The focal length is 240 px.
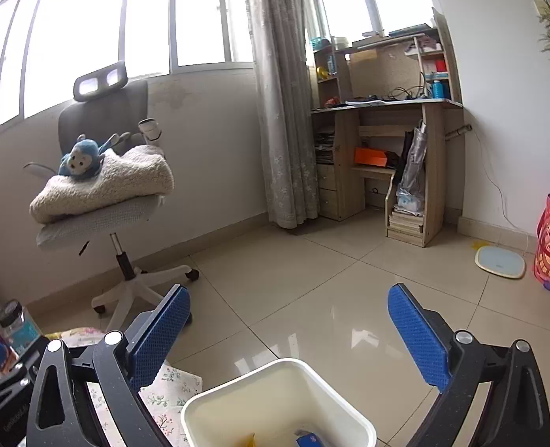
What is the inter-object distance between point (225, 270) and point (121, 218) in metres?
0.655

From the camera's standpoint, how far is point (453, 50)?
73.8 centimetres

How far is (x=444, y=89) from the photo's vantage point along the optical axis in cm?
88.2

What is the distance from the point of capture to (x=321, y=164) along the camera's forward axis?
147.4 cm

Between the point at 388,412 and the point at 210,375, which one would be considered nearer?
the point at 388,412

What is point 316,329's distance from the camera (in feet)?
2.428

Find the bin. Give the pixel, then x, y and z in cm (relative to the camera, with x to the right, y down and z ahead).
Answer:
[211,404], at (-10.7, 28.7, 30.0)

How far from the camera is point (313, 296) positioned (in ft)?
2.969

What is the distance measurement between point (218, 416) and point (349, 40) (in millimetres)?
1910

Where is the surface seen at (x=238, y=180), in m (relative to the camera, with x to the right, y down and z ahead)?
(-0.228, -0.266, 1.502)

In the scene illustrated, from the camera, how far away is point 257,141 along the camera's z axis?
1.510 meters

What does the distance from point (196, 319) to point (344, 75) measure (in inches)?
68.13

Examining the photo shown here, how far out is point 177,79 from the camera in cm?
113.5

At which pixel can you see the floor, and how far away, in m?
(330, 268), 1.057 m

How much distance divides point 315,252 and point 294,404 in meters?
0.874

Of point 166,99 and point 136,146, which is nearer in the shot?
point 136,146

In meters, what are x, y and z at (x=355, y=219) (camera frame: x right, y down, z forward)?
(0.518, -0.027, 1.518)

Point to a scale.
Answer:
(499,261)

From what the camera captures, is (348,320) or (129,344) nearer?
(129,344)

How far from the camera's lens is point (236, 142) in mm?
1432
